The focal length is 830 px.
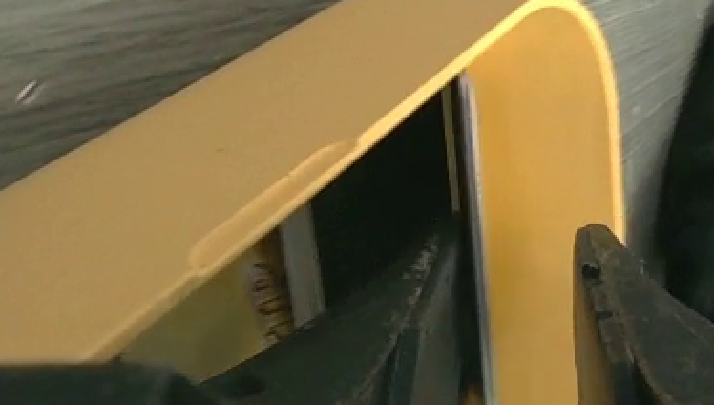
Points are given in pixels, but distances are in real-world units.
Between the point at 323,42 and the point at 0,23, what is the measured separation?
0.04 meters

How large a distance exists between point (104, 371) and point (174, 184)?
0.06 meters

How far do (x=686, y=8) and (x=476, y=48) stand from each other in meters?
0.28

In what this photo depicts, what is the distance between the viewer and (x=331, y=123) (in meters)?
0.10

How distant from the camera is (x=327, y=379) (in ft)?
0.26

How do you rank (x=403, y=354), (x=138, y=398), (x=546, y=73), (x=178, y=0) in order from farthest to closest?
(x=546, y=73), (x=178, y=0), (x=403, y=354), (x=138, y=398)

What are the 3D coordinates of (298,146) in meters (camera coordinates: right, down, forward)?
(-0.006, -0.007, 0.100)

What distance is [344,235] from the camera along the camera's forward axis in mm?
147

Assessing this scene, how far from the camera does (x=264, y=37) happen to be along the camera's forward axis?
5.69 inches

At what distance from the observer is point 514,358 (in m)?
0.18

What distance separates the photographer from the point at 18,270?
0.09 metres

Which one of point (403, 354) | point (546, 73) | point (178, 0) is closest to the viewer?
point (403, 354)

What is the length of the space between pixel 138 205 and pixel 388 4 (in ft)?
0.21

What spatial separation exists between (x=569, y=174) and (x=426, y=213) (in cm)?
3.5

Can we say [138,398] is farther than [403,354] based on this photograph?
No

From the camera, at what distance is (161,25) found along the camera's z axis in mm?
127

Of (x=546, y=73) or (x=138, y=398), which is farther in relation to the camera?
(x=546, y=73)

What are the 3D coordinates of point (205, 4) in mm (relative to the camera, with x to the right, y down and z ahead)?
(-23, -31, 134)

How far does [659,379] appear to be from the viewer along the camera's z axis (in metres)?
0.07

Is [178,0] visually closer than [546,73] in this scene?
Yes

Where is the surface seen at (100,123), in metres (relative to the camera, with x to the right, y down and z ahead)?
(-0.035, -0.011, 0.123)

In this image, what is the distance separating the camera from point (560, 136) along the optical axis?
16.1cm
